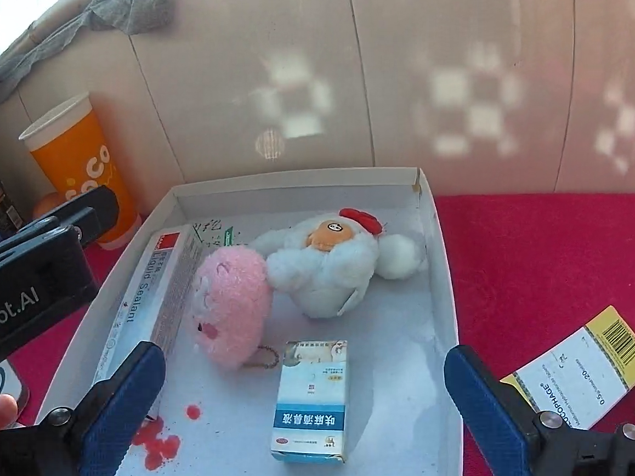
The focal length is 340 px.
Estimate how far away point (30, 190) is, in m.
0.376
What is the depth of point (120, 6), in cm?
20.4
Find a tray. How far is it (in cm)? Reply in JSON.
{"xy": [443, 282], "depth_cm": 19.3}
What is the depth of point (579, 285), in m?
0.199
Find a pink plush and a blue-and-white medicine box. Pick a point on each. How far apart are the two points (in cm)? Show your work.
Pink plush: at (232, 315), depth ≈ 18.5 cm
Blue-and-white medicine box: at (311, 402), depth ≈ 16.3 cm
Offset in the image plane ≈ 6.1 cm
Depth offset = 18.5 - 16.3 = 2.2 cm
Straight-line distance = √(offset in the image plane² + depth offset²) = √(6.1² + 2.2²) = 6.5 cm
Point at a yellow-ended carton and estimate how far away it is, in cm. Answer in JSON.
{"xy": [577, 380], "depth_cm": 13.4}
